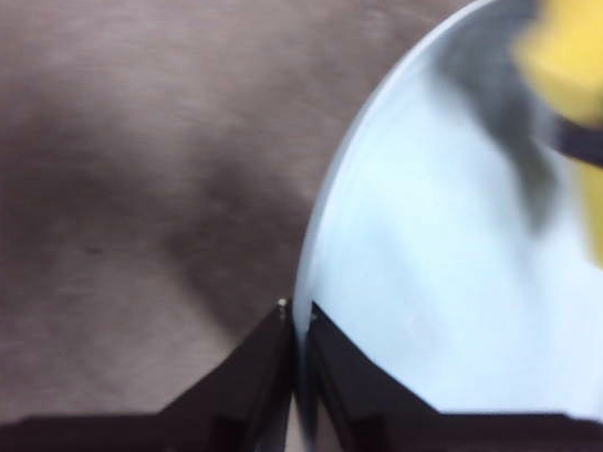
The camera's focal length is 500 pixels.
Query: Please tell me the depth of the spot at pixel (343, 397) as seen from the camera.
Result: 0.084 m.
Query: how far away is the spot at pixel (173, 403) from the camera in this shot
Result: 0.084 m.
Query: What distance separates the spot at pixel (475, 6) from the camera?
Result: 0.156 m.
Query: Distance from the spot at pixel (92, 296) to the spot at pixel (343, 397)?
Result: 0.188 m.
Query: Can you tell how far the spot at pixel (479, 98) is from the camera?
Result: 0.177 m.
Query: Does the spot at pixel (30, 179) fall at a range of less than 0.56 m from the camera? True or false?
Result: True.
